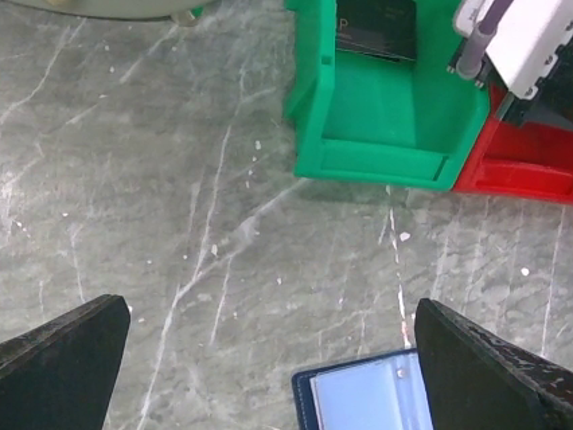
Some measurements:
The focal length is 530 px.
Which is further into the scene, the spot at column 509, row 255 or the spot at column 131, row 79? the spot at column 509, row 255
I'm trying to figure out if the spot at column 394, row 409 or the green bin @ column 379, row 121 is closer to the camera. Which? the spot at column 394, row 409
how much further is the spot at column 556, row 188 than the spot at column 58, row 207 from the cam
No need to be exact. 77mm
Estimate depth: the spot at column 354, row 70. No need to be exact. 417mm
